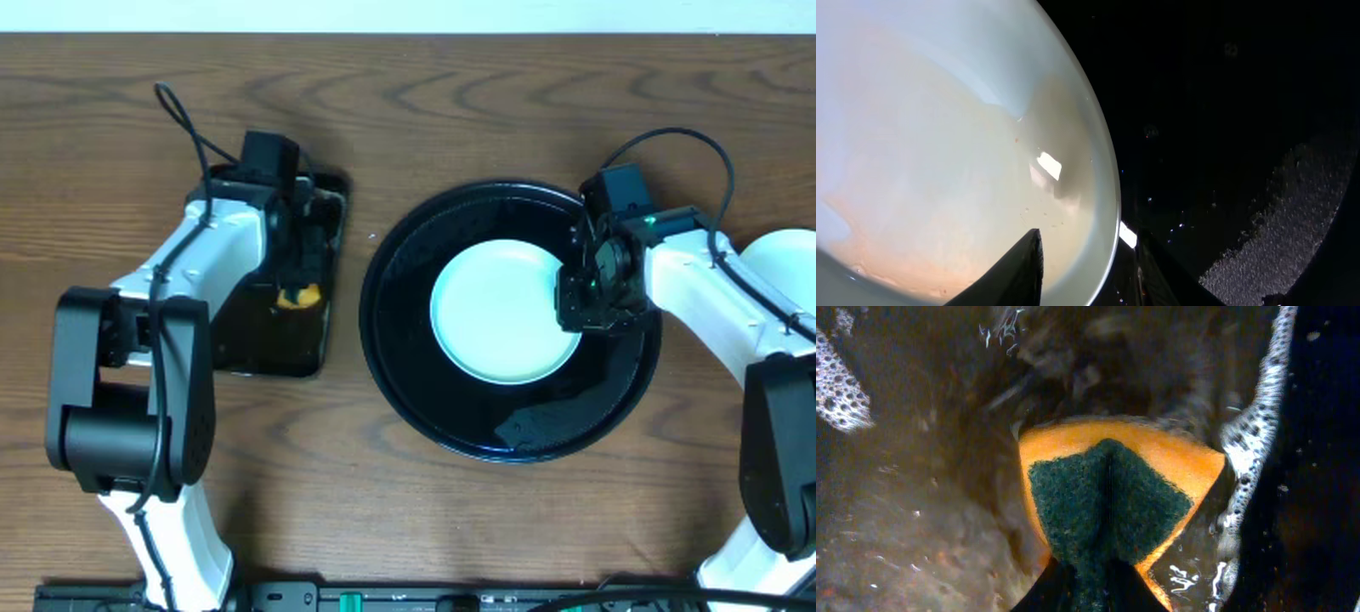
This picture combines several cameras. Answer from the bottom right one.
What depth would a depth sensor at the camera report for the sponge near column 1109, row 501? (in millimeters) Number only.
78
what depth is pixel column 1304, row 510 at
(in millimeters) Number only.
91
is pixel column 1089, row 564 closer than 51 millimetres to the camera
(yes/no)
No.
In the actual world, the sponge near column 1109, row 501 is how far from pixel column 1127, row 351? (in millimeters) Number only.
42
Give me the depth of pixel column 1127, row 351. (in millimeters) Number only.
75
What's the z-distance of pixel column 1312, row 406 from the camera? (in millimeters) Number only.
81
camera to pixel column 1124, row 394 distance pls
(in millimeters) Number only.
78
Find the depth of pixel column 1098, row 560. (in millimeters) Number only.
78
